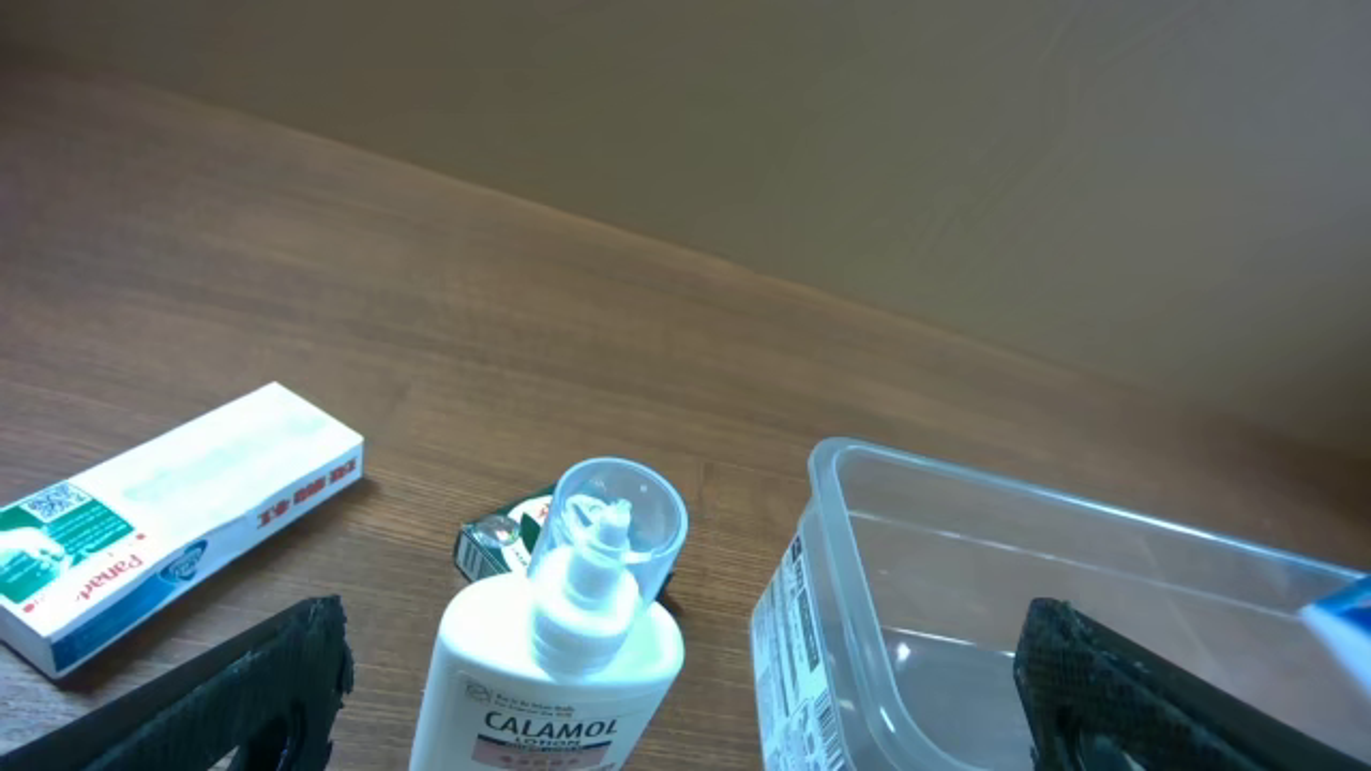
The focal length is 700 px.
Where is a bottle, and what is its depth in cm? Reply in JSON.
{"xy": [560, 652], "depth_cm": 15.3}
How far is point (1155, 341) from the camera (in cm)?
67.1
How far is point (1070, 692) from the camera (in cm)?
8.2
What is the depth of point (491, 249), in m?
0.507
